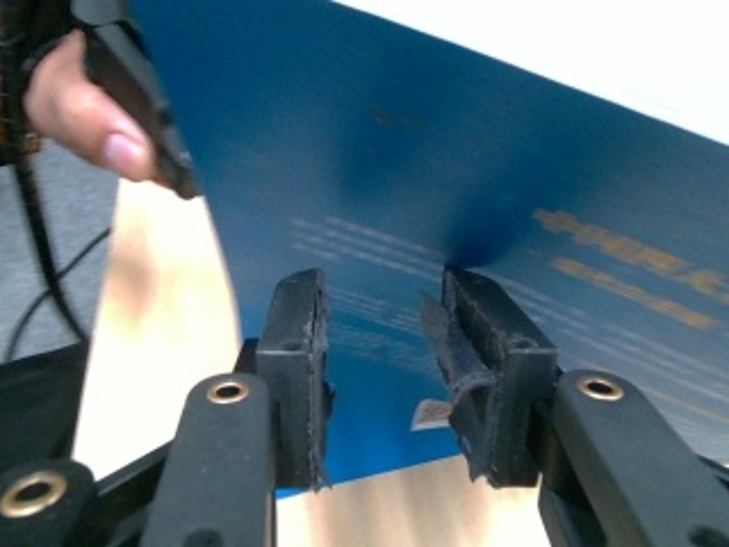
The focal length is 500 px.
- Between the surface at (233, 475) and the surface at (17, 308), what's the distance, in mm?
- Roughly 1120 mm in a straight line.
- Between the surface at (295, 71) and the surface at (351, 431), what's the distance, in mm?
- Roughly 194 mm in a straight line.
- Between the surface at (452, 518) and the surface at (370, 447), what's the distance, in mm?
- Roughly 51 mm in a straight line.
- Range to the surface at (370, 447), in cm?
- The surface at (370, 447) sits about 24.5 cm away.
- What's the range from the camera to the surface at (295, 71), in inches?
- 3.3 in.
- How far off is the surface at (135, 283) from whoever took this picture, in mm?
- It's about 288 mm away.
